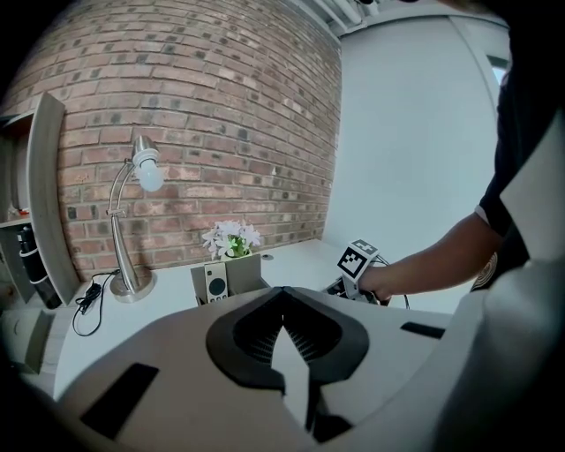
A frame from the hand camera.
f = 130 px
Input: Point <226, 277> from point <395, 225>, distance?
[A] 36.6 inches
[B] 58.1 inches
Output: [A] 36.6 inches
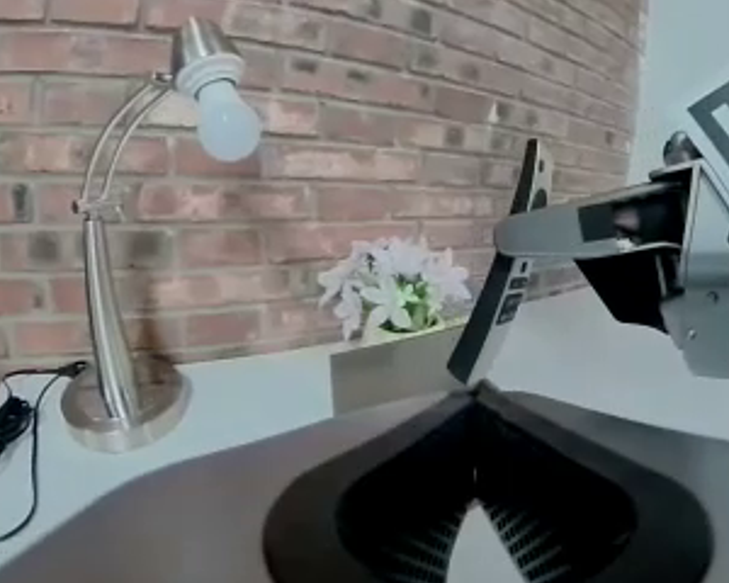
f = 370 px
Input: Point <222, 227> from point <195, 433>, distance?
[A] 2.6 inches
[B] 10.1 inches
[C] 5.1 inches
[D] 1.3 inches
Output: [B] 10.1 inches
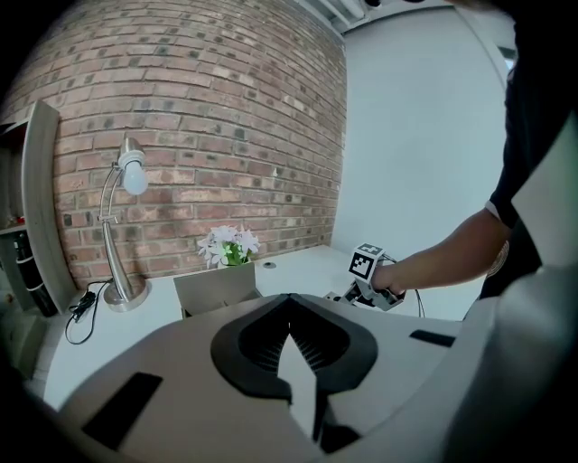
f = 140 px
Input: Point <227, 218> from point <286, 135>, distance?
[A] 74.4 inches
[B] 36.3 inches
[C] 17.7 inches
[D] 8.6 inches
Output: [C] 17.7 inches
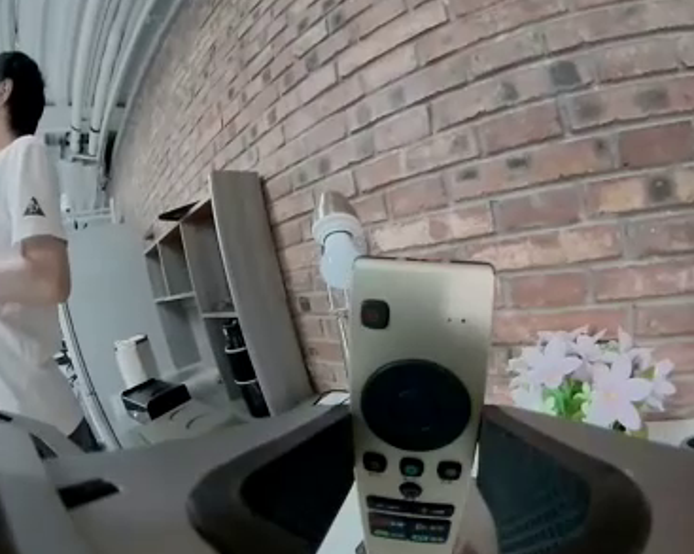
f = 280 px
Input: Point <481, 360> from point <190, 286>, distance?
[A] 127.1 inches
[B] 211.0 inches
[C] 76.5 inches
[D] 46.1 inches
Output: [D] 46.1 inches
